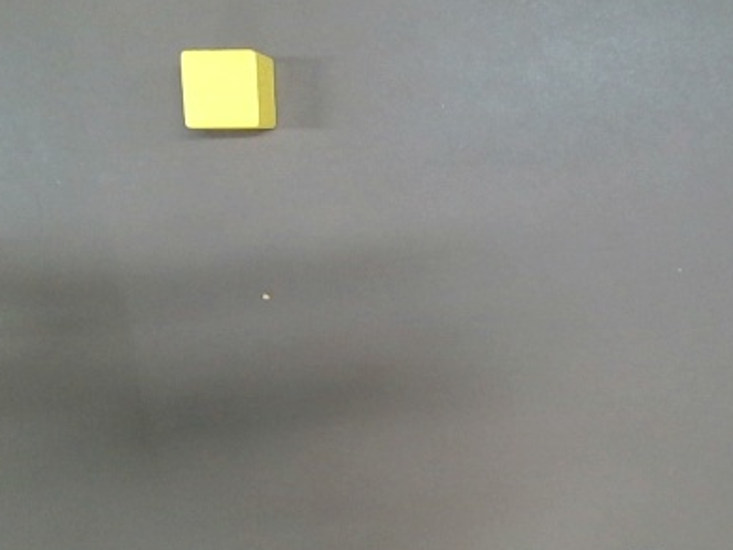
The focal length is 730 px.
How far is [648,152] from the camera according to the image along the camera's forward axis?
0.511 metres

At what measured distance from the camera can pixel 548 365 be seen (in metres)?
0.547

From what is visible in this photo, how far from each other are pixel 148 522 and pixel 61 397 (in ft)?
0.400

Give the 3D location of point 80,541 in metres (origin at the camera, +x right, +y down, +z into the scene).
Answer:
(-0.233, 0.220, 0.624)

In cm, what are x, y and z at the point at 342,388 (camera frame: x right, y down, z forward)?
(-1.7, 8.8, 57.2)

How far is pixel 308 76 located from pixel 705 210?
0.304 m

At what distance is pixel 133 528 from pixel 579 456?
36.7cm

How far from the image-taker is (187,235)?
0.567 meters

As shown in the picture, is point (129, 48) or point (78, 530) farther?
point (78, 530)

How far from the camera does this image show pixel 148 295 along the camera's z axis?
58.0 centimetres

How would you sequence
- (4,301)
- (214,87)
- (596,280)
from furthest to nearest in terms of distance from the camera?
(4,301) → (596,280) → (214,87)

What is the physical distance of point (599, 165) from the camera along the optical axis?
1.697 ft

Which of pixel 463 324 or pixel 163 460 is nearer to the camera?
pixel 463 324

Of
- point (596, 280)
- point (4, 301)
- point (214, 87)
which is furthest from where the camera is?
point (4, 301)

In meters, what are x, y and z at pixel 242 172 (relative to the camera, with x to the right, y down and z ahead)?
(-0.089, -0.074, 0.554)

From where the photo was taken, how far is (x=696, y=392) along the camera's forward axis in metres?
0.535

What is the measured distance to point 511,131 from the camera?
1.712ft

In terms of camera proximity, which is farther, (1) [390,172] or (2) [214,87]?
(1) [390,172]

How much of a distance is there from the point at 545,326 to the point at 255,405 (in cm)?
23.3

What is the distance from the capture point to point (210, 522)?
607mm

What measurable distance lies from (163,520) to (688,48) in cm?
54.4

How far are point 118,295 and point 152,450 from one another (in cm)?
12.7

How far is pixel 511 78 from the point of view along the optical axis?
51.6 cm
